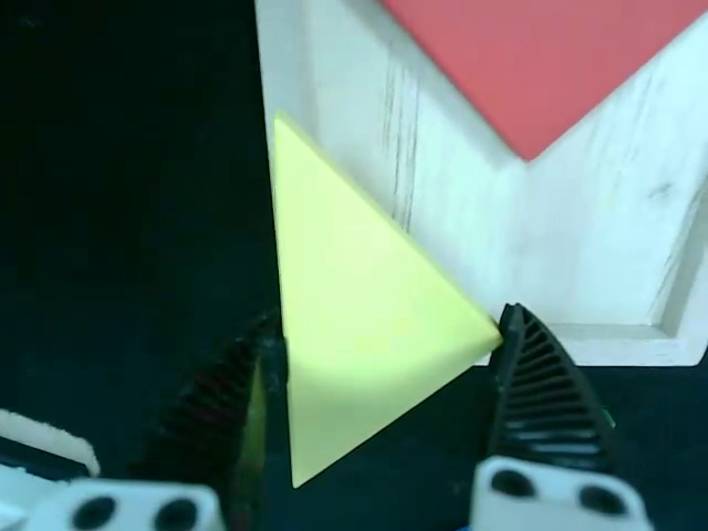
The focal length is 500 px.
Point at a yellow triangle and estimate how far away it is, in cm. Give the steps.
Position in the image: (344, 278)
Opposite edges: (281, 299), (456, 287)
Apparent size = sqrt((456 - 281)^2 + (299 - 287)^2) = 175 px
Real size ≈ 4.0 cm
Depth = focal length * real size / apparent size = 500 * 4.0 / 175 = 11.4 cm
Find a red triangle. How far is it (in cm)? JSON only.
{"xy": [531, 56], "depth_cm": 11.1}
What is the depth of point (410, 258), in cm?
11.0
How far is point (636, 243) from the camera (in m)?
0.138
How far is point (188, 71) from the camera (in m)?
0.118
